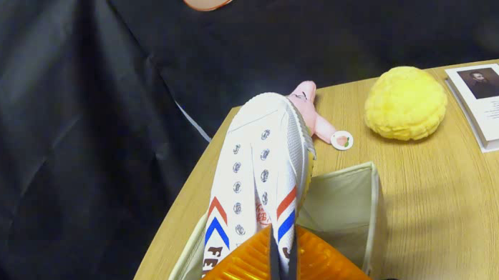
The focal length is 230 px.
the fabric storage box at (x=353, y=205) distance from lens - 253 millimeters
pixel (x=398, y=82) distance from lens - 341 millimeters
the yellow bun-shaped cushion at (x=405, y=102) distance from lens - 314 millimeters
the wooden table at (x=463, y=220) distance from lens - 201 millimeters
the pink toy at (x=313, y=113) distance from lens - 478 millimeters
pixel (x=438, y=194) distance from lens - 257 millimeters
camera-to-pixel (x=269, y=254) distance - 108 millimeters
